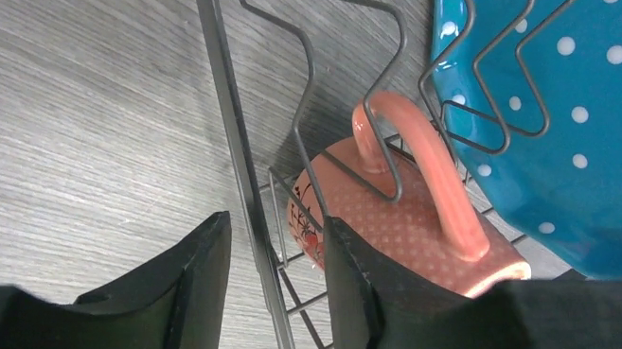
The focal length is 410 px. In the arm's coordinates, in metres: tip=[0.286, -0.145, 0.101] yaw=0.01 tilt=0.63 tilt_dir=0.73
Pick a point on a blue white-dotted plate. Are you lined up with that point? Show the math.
Blue white-dotted plate: at (581, 184)
Going straight down, the gripper lands at: (197, 143)
Error right in the image: about 0.157 m
Error up in the image: about -0.012 m
Image right, in the arm's axes = (cos(yaw), sin(yaw)) = (cos(0.01), sin(0.01)) = (1.000, 0.010)
Image up, in the arm's axes = (-sin(yaw), cos(yaw)) = (-0.010, 1.000)
Move = error right * image right + error up * image up = 0.157 * (1.000, 0.010) + (-0.012) * (-0.010, 1.000) = (0.157, -0.010) m
Goal = tip + move = (0.286, -0.145) + (0.157, -0.010) = (0.443, -0.155) m
Length of the move = sqrt(0.157^2 + (-0.010)^2) = 0.157 m
Lined up (within 0.02 m)? 0.157 >= 0.02, so no
